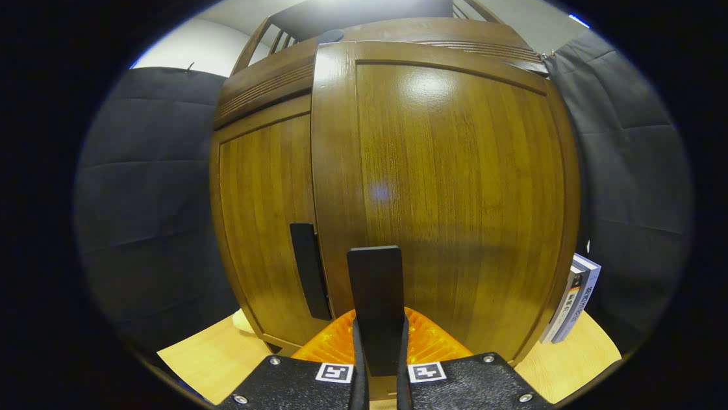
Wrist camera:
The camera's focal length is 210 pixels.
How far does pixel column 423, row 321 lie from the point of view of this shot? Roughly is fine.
Roughly 93 millimetres.

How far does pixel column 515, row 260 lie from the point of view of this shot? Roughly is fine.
Roughly 121 millimetres.

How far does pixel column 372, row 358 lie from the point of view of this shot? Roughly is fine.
Roughly 92 millimetres.

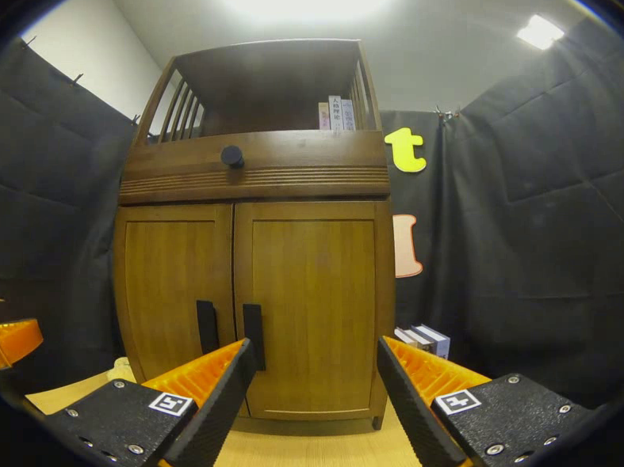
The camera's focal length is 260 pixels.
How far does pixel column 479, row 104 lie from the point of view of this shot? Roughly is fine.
Roughly 795 millimetres.

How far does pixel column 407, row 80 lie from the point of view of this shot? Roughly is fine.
Roughly 1306 millimetres.

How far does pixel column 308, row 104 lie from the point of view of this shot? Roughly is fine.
Roughly 860 millimetres.

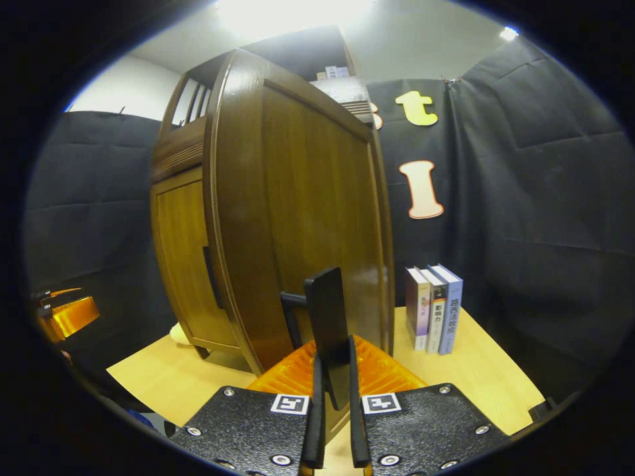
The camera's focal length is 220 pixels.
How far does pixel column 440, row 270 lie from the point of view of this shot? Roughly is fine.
Roughly 474 millimetres.

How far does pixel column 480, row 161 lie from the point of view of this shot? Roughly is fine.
Roughly 643 millimetres.

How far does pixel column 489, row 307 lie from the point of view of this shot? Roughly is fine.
Roughly 621 millimetres.

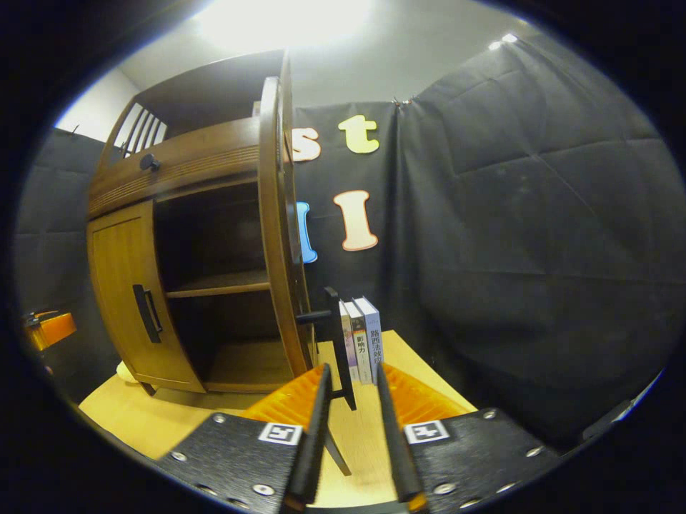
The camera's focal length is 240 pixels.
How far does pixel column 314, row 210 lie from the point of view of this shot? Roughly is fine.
Roughly 1056 millimetres.

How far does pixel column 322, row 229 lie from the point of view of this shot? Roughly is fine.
Roughly 1063 millimetres.

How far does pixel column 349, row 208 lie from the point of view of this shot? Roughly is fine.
Roughly 1056 millimetres.

